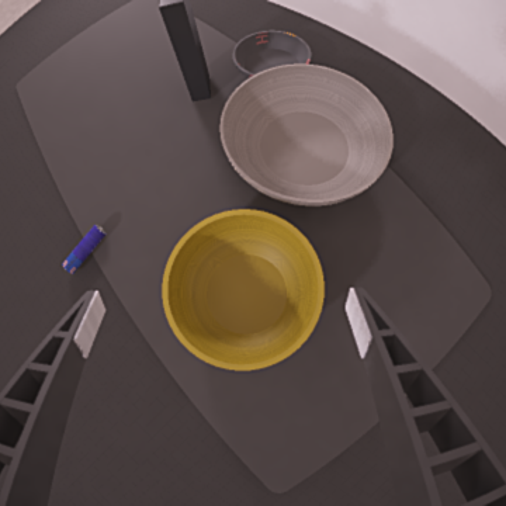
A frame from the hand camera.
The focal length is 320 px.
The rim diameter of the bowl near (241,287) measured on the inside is 4 in.
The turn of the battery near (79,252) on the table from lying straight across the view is 49°.
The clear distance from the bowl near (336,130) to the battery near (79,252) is 5 in.
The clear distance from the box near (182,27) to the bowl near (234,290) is 6 in.
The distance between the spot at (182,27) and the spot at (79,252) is 8 in.
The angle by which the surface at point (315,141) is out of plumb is 90°.
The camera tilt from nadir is 14°.
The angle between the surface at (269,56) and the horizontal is 1°.
